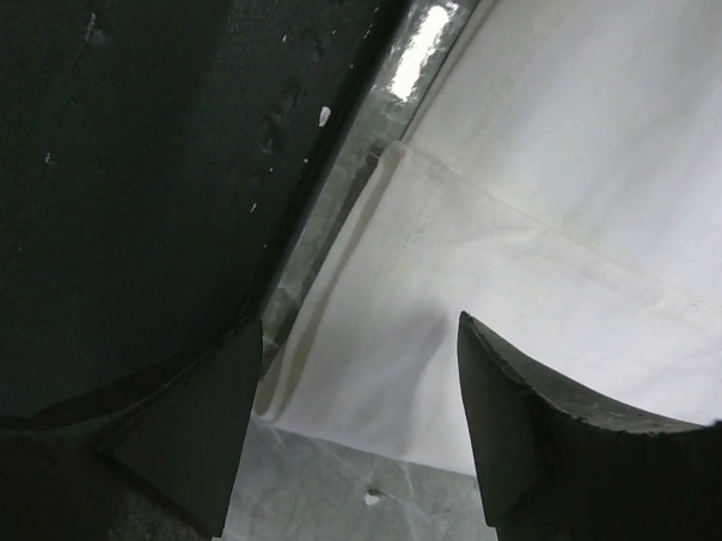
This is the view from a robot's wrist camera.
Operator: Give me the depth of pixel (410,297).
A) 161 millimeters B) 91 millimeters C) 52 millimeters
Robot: A
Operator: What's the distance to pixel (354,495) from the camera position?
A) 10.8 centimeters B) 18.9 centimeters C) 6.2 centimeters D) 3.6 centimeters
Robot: B
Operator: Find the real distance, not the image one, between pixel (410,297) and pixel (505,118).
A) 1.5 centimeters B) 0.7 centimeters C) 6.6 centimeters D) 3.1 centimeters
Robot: C
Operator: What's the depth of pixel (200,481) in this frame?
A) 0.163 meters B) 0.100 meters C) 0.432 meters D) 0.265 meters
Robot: B
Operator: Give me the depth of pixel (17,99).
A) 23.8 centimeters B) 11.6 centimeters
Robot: B
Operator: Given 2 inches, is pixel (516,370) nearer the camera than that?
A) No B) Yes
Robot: A
